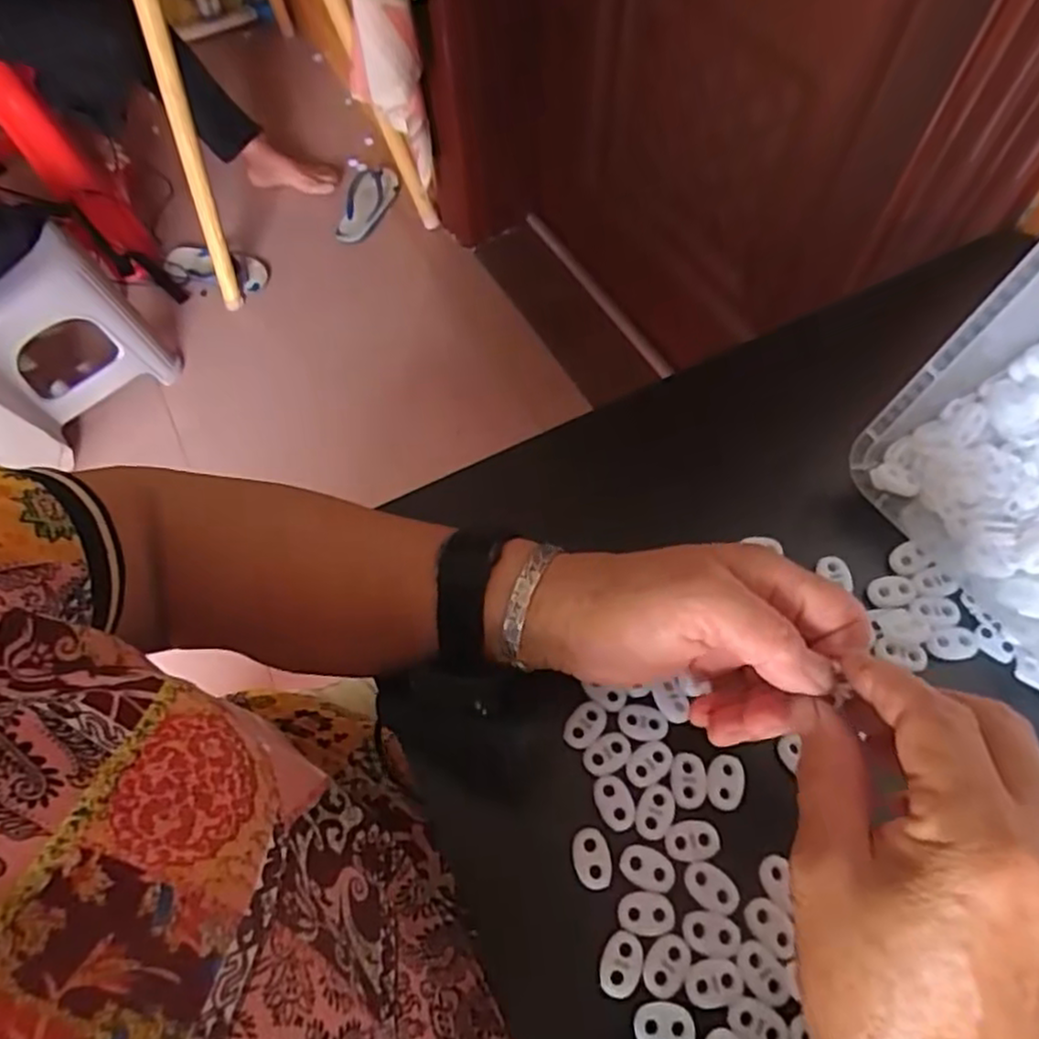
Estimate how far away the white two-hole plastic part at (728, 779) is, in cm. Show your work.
Endpoints: (726, 754), (726, 811)
Physical span ≈ 2.5 cm
Span in the image = 811 − 754 = 57 px
Focal length ≈ 710 px
Depth = focal length × physical span / span in the image = 710 × 2.5 / 57 = 31.1 cm
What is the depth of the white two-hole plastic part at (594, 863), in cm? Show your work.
Endpoints: (587, 827), (596, 891)
Physical span ≈ 2.7 cm
Span in the image = √((596 − 587)² + (891 − 827)²) = 65 px
Depth = focal length × physical span / span in the image = 710 × 2.7 / 65 = 29.5 cm
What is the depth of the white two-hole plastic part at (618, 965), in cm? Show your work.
Endpoints: (631, 933), (612, 998)
Physical span ≈ 2.7 cm
Span in the image = √((631 − 612)² + (998 − 933)²) = 68 px
Depth = focal length × physical span / span in the image = 710 × 2.7 / 68 = 28.2 cm
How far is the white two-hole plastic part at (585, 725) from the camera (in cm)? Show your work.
Endpoints: (600, 706), (569, 745)
Physical span ≈ 2.3 cm
Span in the image = √((600 − 569)² + (745 − 706)²) = 50 px
Depth = focal length × physical span / span in the image = 710 × 2.3 / 50 = 32.7 cm
